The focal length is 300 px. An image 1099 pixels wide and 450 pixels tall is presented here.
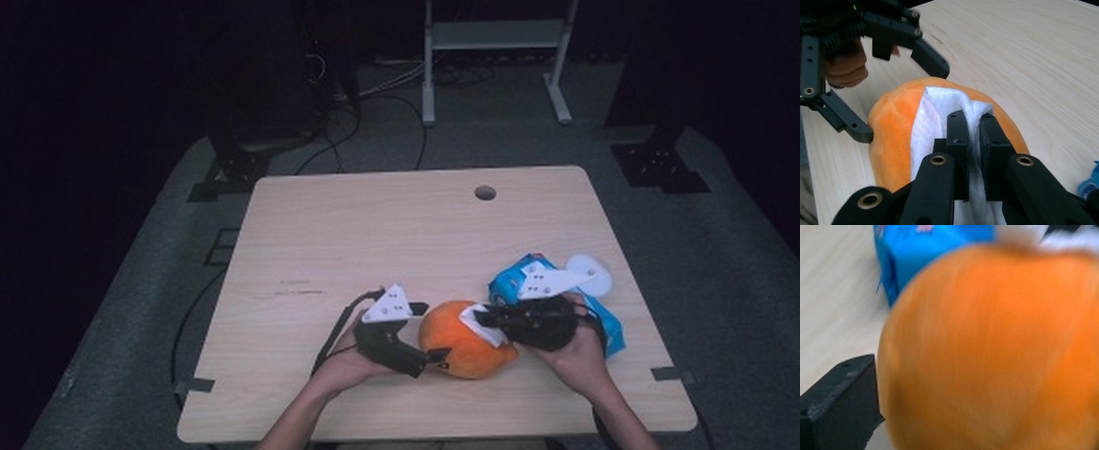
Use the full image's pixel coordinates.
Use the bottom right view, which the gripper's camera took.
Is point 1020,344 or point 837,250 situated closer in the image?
point 1020,344

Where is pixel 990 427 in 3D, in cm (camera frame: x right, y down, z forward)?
(1.3, 2.9, 9.3)

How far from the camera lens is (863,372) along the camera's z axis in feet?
0.28

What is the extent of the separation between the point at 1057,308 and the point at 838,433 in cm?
7.6

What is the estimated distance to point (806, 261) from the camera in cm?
32.2

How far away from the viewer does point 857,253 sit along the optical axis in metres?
0.34

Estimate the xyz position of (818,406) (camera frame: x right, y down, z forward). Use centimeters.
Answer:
(-2.9, 1.5, 6.6)

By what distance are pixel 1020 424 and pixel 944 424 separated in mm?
25

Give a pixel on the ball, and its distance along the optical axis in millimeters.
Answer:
[998,377], 93 millimeters

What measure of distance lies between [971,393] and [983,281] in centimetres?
3.8

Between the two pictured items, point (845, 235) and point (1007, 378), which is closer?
point (1007, 378)

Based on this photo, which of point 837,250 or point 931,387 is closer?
point 931,387

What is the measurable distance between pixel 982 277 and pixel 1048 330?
0.03m

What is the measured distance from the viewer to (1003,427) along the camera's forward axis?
9.2 centimetres

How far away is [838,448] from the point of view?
71 millimetres

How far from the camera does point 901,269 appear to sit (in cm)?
22.9

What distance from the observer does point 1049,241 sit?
0.11 metres

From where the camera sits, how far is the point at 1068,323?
0.317 feet
